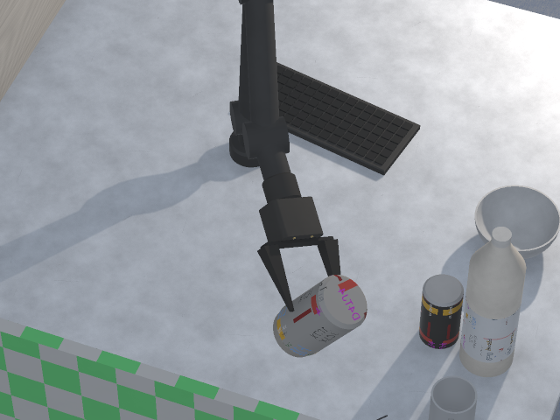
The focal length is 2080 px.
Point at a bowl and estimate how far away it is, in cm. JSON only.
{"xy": [521, 217], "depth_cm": 357.8}
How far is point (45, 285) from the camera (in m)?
3.496
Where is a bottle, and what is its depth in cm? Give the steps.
Location: (493, 306)
Edges: (466, 298), (521, 305)
Span in the image = sqrt((521 - 466)**2 + (305 - 298)**2) = 55 px
Physical span ~ 8.6 cm
Depth = focal length * physical span / span in the image = 2080 * 8.6 / 55 = 325.2 cm
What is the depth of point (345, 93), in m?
3.764
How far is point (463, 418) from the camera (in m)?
3.232
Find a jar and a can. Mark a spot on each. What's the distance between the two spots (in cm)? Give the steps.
Jar: pixel (320, 316), depth ~ 313.7 cm
Can: pixel (441, 311), depth ~ 332.9 cm
Gap across the image ~ 19.7 cm
Depth gap = 332.9 - 313.7 = 19.2 cm
Total distance = sqrt(gap across the image**2 + depth gap**2) = sqrt(19.7**2 + 19.2**2) = 27.5 cm
